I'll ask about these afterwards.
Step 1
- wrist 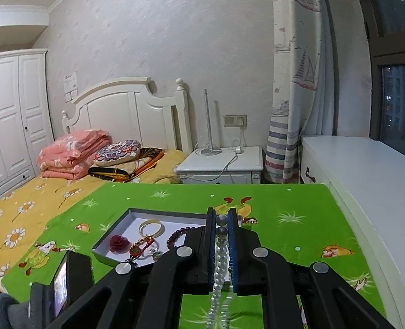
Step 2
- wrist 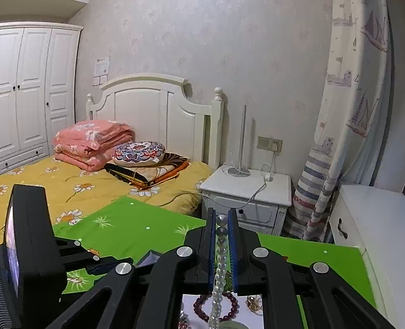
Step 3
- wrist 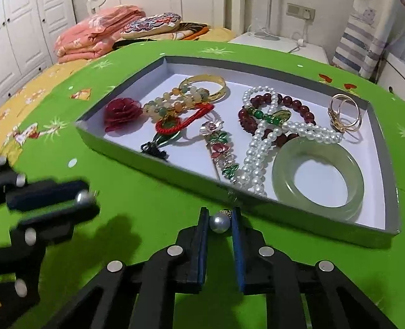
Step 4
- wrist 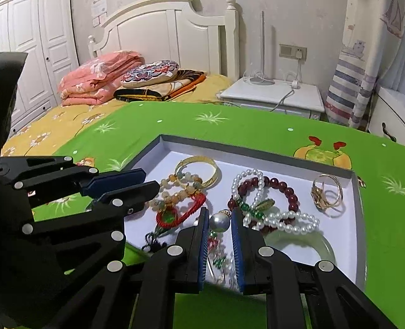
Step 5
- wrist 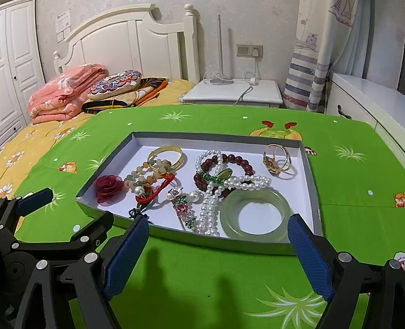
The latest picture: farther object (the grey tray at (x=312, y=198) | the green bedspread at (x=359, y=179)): green bedspread
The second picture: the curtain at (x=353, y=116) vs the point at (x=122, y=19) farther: point at (x=122, y=19)
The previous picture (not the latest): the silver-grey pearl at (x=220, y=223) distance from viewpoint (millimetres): 116
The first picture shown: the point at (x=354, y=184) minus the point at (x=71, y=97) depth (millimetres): -1372
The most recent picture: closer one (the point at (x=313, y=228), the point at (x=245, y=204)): point at (x=313, y=228)
